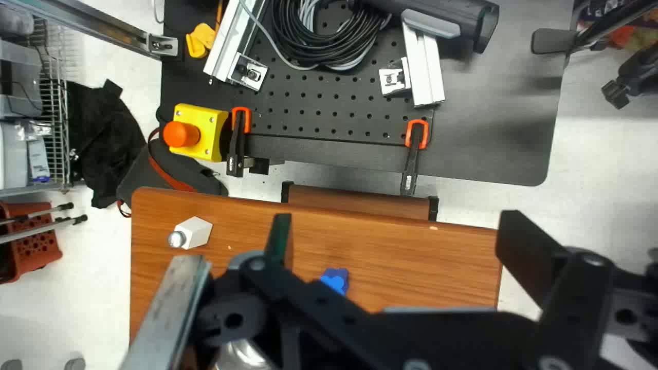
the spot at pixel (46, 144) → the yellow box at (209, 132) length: 1.301 meters
